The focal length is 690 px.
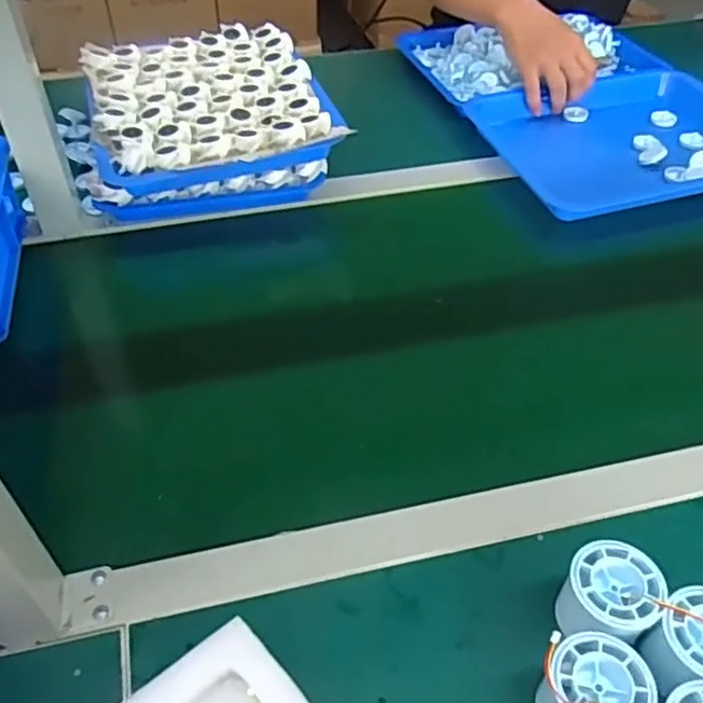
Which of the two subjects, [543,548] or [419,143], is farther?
[419,143]

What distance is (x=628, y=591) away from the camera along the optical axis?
42.5 cm

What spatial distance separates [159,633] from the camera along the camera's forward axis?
43.9cm

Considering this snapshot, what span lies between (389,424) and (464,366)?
10.6 cm

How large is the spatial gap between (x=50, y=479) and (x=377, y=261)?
0.437 meters

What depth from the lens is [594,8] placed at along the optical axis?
1146mm

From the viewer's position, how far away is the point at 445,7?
3.262 ft

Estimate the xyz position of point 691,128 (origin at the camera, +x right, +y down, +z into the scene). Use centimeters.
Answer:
(42.1, -27.5, 87.2)

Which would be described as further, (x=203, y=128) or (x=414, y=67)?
(x=414, y=67)

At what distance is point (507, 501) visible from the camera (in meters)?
0.506

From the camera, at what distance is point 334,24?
2.438 meters

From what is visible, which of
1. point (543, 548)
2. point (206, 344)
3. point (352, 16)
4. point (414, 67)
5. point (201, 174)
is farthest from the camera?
point (352, 16)

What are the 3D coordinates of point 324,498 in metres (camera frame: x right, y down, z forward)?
(-0.030, 0.160, 0.747)

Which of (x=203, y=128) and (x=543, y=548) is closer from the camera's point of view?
(x=543, y=548)

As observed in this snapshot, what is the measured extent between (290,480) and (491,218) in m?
0.383

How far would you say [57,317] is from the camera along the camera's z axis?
72.1 cm

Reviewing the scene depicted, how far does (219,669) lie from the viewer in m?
0.401

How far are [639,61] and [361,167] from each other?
0.506 meters

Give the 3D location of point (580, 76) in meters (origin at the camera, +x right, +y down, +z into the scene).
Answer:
(0.281, -0.338, 0.864)

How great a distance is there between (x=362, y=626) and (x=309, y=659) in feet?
0.135

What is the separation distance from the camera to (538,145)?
0.872 meters

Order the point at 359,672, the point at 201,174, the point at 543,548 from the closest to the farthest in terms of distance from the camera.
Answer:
the point at 359,672 → the point at 543,548 → the point at 201,174

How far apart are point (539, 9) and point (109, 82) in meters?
0.521
